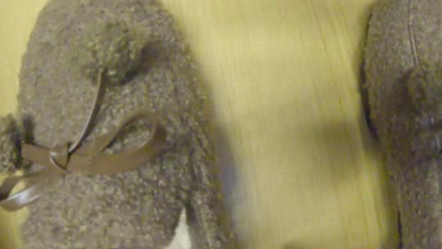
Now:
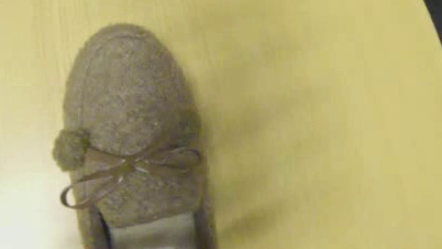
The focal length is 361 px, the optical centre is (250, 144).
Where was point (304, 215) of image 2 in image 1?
out of view
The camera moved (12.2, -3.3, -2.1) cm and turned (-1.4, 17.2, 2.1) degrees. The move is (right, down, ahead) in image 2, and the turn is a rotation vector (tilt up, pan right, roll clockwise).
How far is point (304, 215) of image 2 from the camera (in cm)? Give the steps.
Match in image 1: out of view, so can't triangulate
Estimated depth: about 29.1 cm
